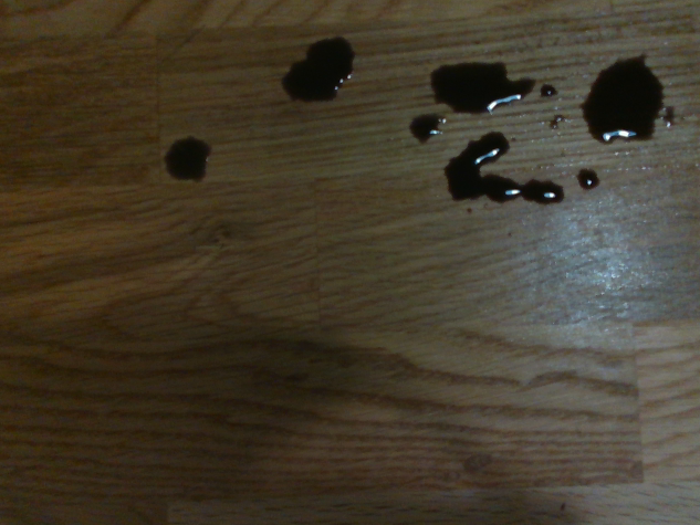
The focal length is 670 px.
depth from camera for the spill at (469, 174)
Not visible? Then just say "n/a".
approx. 23.0 cm
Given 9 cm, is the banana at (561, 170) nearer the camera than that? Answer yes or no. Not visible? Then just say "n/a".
n/a
